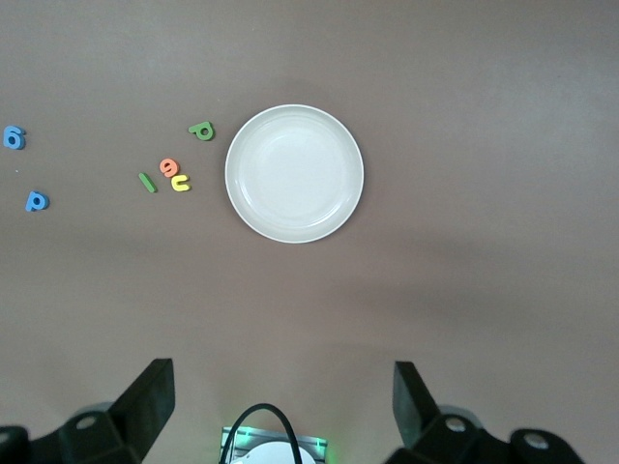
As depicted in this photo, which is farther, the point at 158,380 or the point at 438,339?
the point at 438,339

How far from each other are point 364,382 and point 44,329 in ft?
1.834

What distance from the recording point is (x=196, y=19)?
50.6 centimetres

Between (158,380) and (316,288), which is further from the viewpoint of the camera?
(316,288)

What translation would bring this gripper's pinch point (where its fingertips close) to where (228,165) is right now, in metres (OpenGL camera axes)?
(-0.108, 0.156, -0.369)

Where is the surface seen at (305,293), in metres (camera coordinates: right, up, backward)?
(-0.011, -0.098, -0.611)

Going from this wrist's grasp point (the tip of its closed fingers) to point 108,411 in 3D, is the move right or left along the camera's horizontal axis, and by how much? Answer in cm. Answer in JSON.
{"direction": "left", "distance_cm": 5.1}

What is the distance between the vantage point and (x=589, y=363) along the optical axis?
2.088 ft

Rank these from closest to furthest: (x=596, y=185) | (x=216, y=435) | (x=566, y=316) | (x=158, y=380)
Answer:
(x=158, y=380), (x=596, y=185), (x=566, y=316), (x=216, y=435)

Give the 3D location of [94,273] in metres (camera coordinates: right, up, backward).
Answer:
(-0.356, -0.065, -0.608)

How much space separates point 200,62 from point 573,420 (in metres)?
0.859

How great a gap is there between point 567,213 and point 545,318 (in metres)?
0.179

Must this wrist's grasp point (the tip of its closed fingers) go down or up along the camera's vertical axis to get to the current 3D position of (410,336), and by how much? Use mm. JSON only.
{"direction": "down", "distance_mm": 114}

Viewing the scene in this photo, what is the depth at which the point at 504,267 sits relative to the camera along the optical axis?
0.594m

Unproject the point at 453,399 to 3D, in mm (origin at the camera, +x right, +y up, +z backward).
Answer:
(250, -295, -660)

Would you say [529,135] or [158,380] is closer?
[158,380]

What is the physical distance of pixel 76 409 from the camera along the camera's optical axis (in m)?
0.680

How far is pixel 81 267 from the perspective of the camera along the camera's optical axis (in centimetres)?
60.6

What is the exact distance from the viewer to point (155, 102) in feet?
1.757

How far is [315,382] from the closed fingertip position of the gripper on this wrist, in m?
0.532

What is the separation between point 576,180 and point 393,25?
1.167ft

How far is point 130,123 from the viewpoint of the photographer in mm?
544

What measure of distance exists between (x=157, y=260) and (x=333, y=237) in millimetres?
285

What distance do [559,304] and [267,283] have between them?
0.481 metres

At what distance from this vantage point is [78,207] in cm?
57.9

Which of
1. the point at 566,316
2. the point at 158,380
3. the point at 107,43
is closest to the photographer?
the point at 158,380

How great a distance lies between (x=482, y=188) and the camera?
562 millimetres
